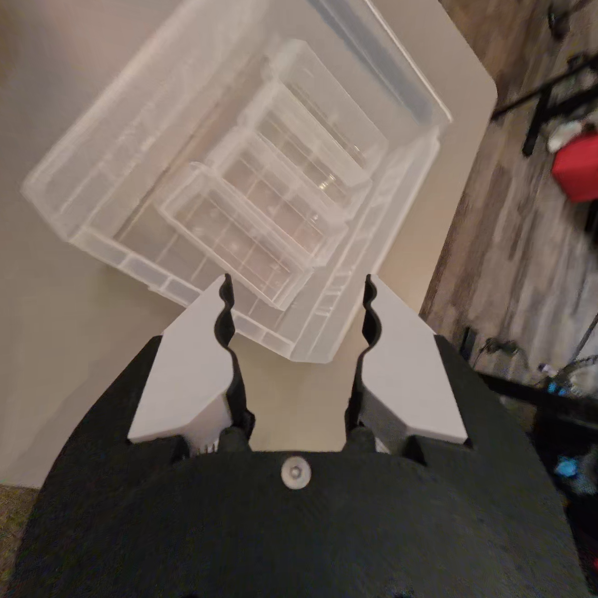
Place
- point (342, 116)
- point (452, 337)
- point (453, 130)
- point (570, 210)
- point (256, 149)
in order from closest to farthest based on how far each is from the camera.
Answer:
point (256, 149)
point (342, 116)
point (453, 130)
point (452, 337)
point (570, 210)

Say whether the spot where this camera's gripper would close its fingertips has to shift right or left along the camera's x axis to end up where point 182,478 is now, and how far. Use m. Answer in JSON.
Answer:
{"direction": "left", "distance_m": 0.023}

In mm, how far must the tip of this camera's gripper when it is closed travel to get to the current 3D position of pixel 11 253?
235

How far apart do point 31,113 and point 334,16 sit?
346 mm

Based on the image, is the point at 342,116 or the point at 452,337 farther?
the point at 452,337

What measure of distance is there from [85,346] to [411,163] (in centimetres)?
35.9

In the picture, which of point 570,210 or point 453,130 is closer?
point 453,130

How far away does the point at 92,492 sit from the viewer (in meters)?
0.050

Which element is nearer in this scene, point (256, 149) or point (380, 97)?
point (256, 149)

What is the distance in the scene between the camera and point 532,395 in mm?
1100

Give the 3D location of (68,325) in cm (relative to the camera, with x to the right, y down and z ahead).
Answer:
(-19.7, 2.3, 21.5)

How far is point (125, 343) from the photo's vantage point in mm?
232

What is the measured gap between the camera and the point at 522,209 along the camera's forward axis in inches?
66.10

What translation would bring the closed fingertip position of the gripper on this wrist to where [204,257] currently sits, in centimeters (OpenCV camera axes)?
(-9.8, -2.8, 10.6)

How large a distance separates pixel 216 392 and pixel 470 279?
1753mm

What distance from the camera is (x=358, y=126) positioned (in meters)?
0.312

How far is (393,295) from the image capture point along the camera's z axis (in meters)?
0.112

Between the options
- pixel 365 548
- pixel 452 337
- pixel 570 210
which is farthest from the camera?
pixel 570 210

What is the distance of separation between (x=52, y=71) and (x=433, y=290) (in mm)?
1484

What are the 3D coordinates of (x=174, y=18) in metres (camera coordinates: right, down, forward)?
(-0.076, -0.171, 0.153)

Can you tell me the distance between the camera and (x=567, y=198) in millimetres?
1932

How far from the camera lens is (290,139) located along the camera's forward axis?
292 millimetres

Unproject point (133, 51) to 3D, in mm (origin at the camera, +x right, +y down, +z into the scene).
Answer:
(-151, -226, 230)

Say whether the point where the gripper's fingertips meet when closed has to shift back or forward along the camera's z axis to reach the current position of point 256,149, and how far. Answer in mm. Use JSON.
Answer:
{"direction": "forward", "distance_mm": 124}

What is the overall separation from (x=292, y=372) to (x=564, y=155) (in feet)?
8.624

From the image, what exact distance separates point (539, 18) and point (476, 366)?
7.843 feet

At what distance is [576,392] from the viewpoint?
197.2 cm
